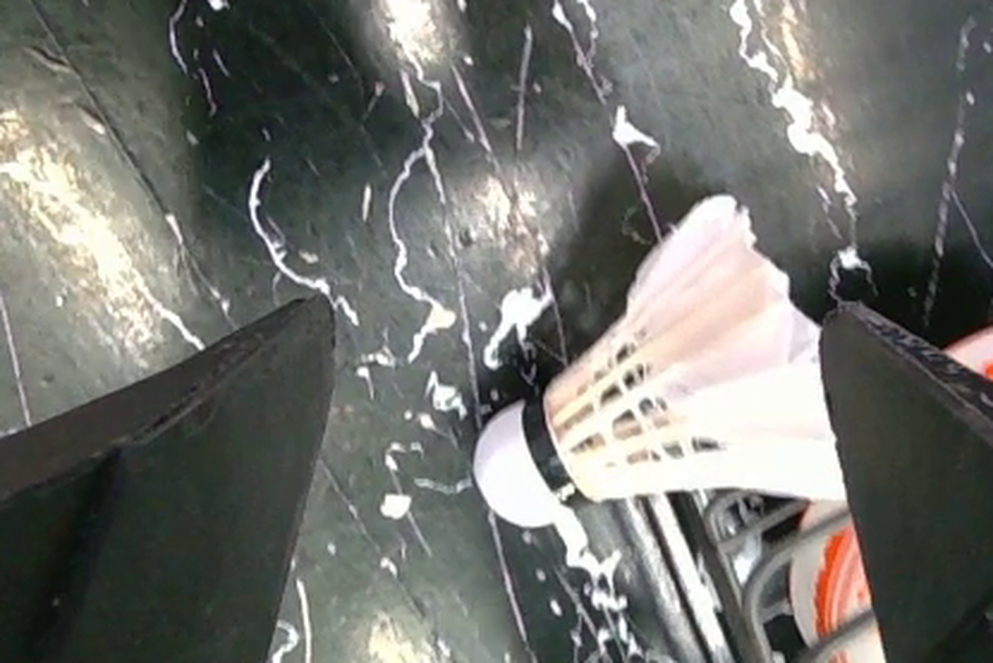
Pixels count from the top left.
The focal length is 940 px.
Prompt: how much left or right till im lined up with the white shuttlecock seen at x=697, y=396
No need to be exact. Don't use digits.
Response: right two centimetres

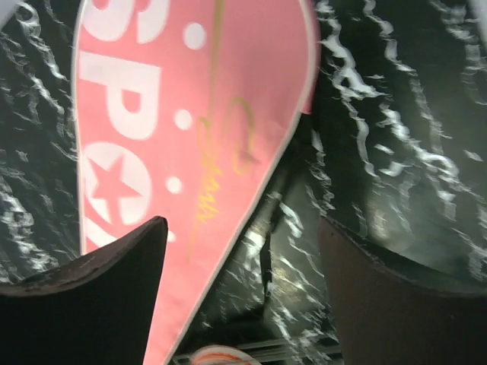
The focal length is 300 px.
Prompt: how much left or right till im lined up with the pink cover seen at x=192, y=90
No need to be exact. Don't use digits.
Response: left five centimetres

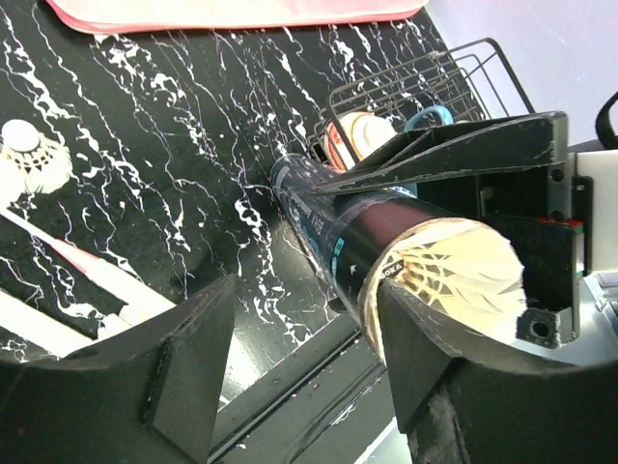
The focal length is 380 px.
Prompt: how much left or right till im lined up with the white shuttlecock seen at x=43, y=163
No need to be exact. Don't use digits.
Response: left twenty-six centimetres

